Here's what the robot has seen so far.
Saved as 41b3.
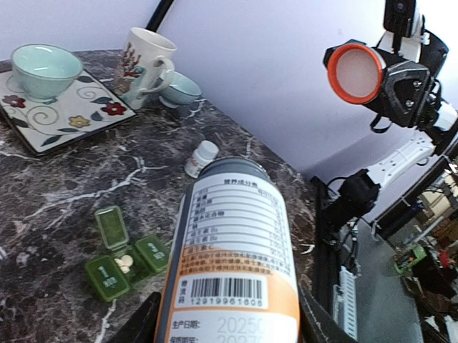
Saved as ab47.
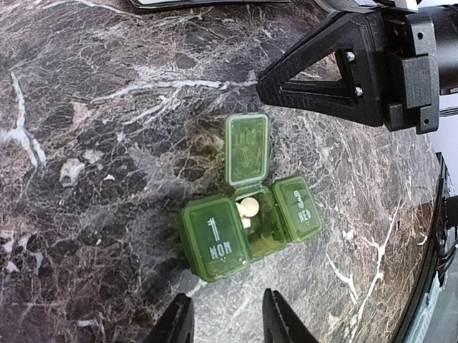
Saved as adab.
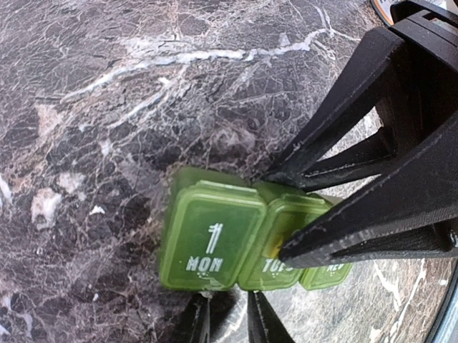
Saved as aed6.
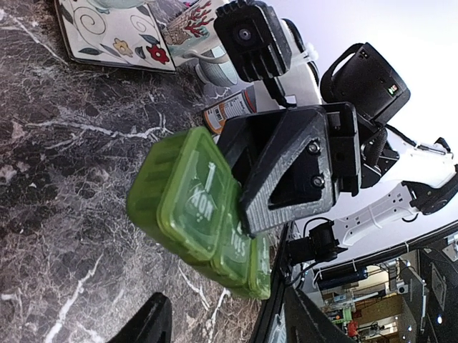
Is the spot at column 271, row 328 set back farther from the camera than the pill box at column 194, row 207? yes
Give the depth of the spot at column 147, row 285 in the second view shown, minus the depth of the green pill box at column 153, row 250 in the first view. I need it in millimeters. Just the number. -114
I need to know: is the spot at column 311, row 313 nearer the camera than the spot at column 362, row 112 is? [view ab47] no
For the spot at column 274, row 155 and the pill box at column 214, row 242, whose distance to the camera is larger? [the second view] spot at column 274, row 155
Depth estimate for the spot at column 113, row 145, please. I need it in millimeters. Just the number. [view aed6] 229
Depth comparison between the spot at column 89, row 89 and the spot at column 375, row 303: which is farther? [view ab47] spot at column 375, row 303
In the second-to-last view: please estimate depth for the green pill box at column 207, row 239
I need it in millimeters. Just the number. 74
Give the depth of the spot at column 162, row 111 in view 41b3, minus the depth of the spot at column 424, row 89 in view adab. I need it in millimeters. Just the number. 430
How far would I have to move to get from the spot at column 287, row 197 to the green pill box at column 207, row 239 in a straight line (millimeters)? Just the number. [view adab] 31
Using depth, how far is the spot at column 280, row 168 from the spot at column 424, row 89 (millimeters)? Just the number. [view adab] 66
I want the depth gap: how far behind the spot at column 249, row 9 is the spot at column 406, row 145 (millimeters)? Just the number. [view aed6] 150
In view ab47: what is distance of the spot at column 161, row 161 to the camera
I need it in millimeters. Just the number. 142
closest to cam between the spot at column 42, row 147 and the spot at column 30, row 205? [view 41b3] spot at column 30, row 205
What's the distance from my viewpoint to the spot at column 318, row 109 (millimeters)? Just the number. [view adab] 85
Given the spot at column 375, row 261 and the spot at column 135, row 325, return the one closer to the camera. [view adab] spot at column 135, row 325
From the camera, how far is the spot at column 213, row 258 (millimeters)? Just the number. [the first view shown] 74
